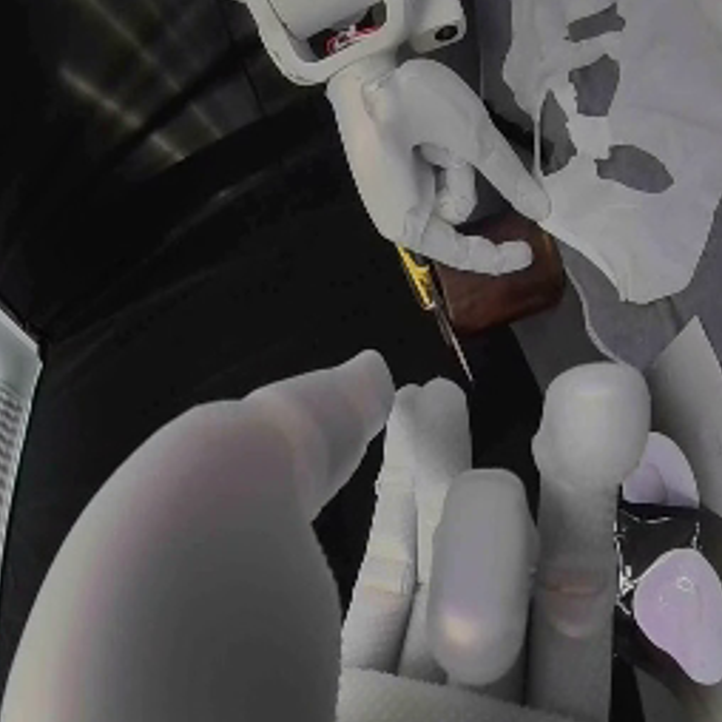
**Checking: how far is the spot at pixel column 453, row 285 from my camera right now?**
roughly 33.3 cm

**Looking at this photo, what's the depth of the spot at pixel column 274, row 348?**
roughly 90.3 cm

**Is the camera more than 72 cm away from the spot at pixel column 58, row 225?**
yes

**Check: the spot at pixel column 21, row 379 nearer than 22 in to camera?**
no

